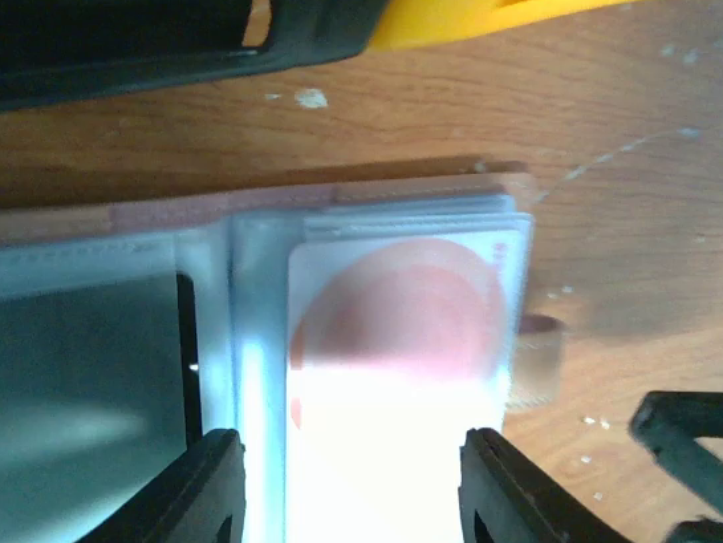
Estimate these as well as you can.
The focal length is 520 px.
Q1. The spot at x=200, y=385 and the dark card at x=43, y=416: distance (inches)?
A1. Straight line: 1.0 in.

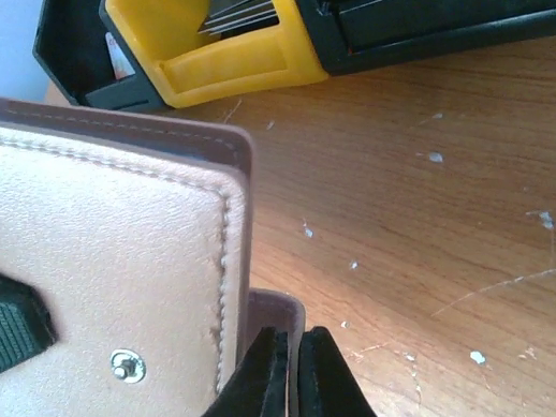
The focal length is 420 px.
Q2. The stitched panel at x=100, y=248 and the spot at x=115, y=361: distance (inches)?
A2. Straight line: 1.2 in.

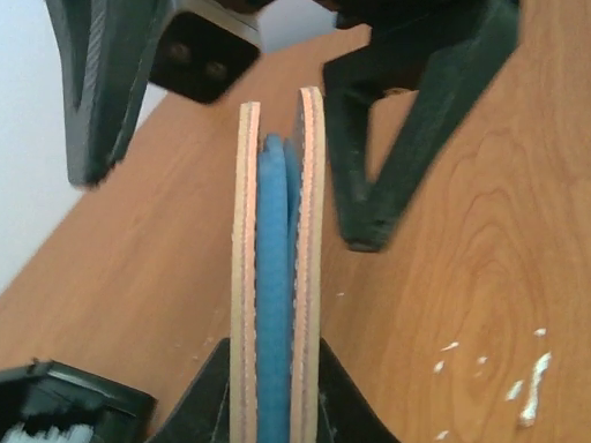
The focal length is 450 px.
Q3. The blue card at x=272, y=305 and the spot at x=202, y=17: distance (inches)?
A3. Straight line: 4.3 in.

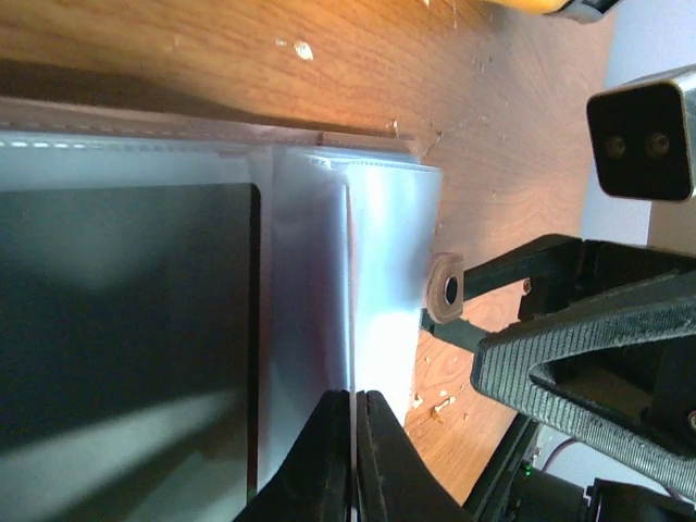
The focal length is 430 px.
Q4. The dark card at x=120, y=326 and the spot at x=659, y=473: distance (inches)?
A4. Straight line: 5.6 in.

